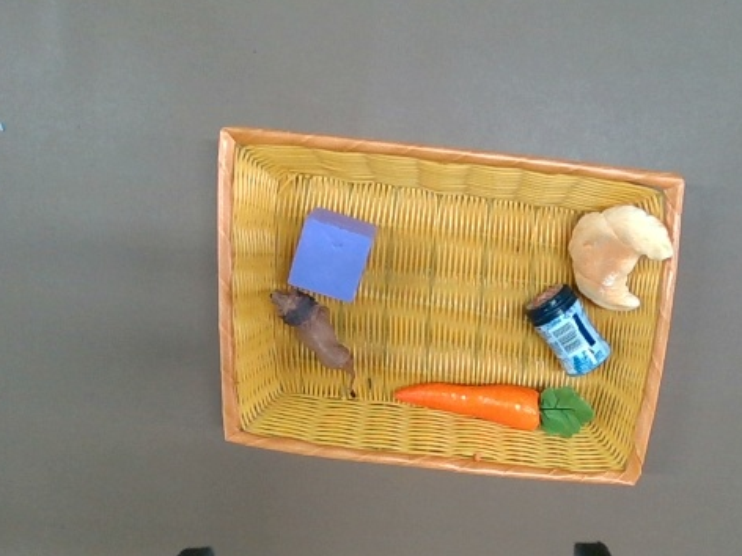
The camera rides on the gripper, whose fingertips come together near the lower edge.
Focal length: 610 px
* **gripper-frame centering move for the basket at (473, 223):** right: 49 mm and up: 114 mm
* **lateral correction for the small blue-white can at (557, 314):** right: 123 mm
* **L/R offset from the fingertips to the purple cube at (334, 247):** left: 74 mm
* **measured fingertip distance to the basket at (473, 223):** 446 mm
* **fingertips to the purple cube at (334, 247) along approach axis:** 371 mm
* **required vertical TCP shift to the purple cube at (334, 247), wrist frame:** up: 90 mm
